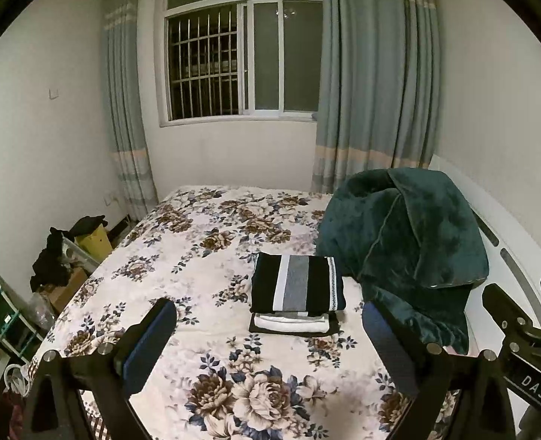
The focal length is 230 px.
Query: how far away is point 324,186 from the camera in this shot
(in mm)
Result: 1754 millimetres.
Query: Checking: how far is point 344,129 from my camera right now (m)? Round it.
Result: 1.52 metres.
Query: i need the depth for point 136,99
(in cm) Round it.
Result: 166 centimetres.
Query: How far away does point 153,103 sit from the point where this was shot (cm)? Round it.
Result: 173 centimetres.
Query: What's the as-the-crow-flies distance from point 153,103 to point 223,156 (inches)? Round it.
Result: 35 inches.
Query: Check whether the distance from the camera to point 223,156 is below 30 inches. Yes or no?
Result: No.
